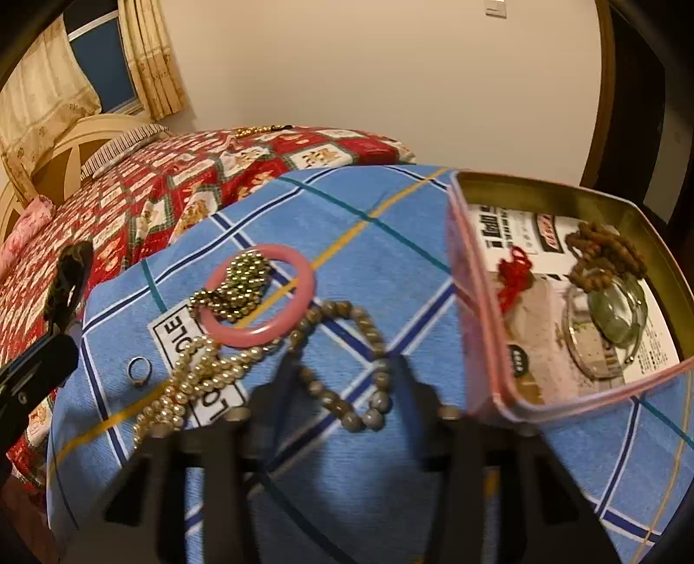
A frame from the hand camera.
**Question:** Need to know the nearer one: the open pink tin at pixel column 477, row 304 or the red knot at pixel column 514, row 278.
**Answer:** the open pink tin

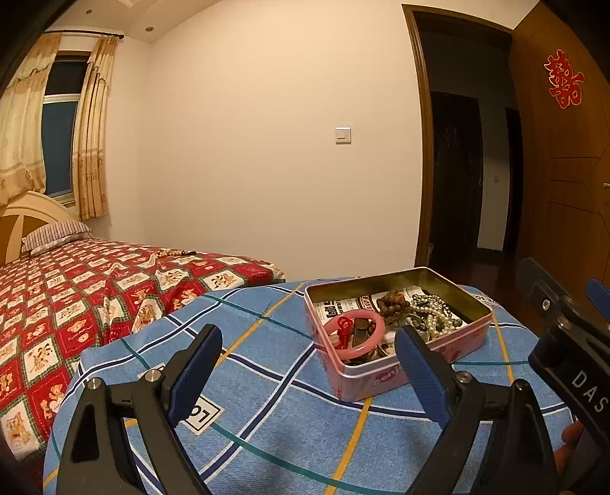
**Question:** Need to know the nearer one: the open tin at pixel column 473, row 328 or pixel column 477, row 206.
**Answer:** the open tin at pixel column 473, row 328

